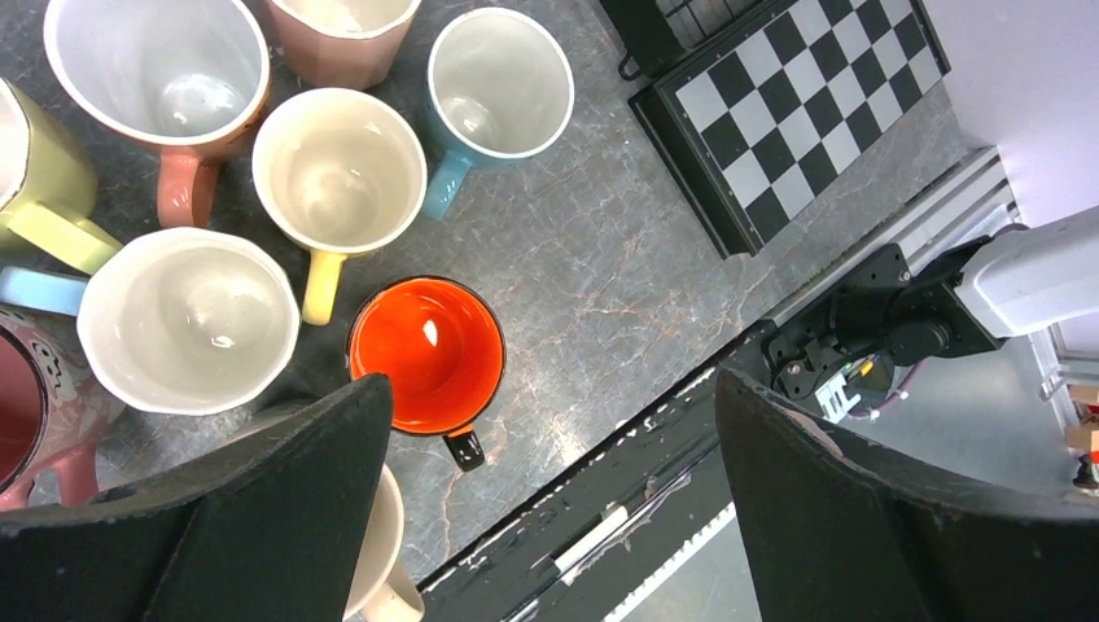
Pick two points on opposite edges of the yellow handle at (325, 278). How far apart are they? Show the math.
Actual span ≈ 3.6 cm
Edges: (318, 324), (329, 253)
Span in pixels = √((329 − 318)² + (324 − 253)²) = 72 px
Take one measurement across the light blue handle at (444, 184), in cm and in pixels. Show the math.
Actual span ≈ 3.8 cm
Edges: (427, 216), (460, 156)
Span in pixels = √((460 − 427)² + (216 − 156)²) = 68 px
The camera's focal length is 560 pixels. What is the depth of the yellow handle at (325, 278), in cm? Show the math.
Distance from the camera = focal length × actual span / span in pixels = 560 × 3.6 / 72 = 28.0 cm
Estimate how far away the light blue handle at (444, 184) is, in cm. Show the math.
Distance from the camera = focal length × actual span / span in pixels = 560 × 3.8 / 68 = 31.3 cm
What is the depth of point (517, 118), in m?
0.37
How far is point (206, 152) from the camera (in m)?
0.27
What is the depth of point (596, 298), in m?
0.44
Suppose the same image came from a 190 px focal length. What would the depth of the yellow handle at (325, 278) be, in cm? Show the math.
Distance from the camera = focal length × actual span / span in pixels = 190 × 3.6 / 72 = 9.5 cm
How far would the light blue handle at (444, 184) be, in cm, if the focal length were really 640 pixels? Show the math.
Distance from the camera = focal length × actual span / span in pixels = 640 × 3.8 / 68 = 35.8 cm
